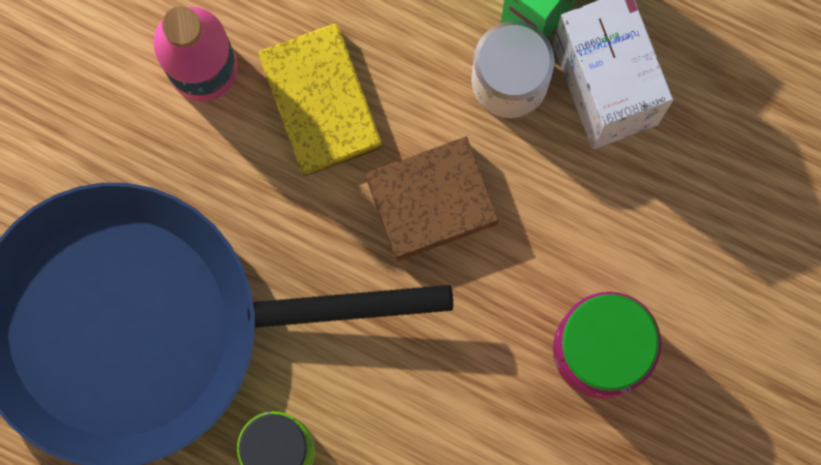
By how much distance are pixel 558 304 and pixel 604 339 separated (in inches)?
5.09

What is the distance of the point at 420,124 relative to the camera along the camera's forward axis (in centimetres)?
259.9

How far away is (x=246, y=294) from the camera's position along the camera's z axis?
8.347ft

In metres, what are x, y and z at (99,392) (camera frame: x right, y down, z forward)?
(-0.265, 0.136, 2.576)

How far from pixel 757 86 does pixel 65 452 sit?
66.7 cm

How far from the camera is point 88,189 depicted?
2551 mm

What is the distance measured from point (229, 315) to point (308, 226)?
0.335 ft

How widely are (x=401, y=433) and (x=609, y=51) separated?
1.261 ft

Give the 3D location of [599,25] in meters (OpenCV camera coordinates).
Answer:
(0.152, -0.166, 2.438)

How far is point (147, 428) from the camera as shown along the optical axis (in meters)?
2.573

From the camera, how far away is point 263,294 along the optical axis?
8.487 feet

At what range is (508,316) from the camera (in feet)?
8.478

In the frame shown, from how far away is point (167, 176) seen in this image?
8.517 ft

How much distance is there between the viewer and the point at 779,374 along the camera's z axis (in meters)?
2.579
